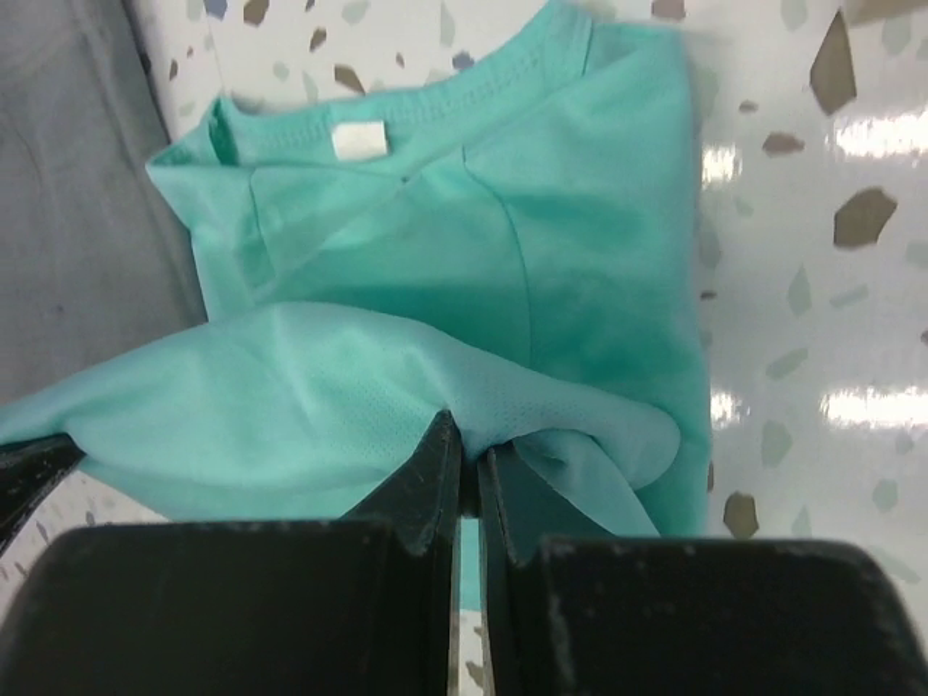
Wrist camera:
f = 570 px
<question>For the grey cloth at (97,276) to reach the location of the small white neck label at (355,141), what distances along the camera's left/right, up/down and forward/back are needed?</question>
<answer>right by 164 mm, up by 42 mm, back by 86 mm</answer>
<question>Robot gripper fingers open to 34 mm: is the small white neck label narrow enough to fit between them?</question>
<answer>yes</answer>
